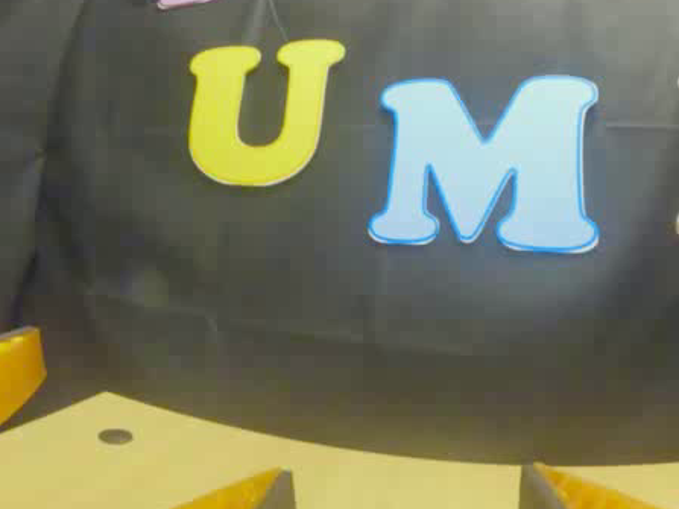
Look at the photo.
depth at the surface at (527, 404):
66.5 cm.
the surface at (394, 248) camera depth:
74.0 cm.
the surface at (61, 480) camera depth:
46.0 cm.
